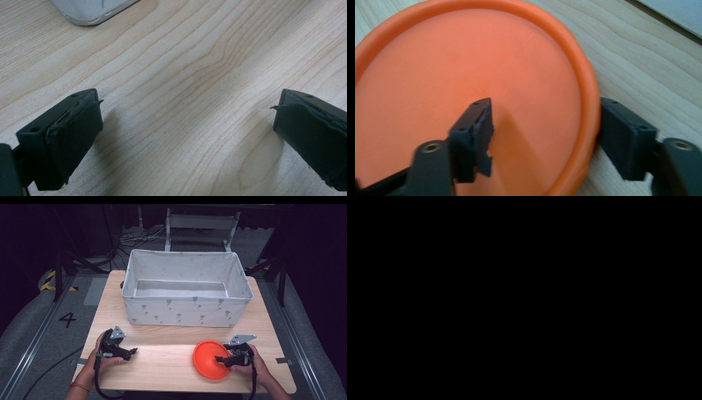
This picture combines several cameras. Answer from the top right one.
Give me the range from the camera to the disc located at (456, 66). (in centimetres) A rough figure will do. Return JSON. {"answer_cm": 11}
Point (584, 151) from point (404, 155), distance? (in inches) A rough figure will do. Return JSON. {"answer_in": 4}
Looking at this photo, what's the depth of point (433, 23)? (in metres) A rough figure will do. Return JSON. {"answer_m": 0.13}
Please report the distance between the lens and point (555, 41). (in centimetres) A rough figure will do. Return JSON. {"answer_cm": 11}
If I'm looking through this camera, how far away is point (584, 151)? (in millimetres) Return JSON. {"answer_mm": 81}
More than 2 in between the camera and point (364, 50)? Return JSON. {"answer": true}
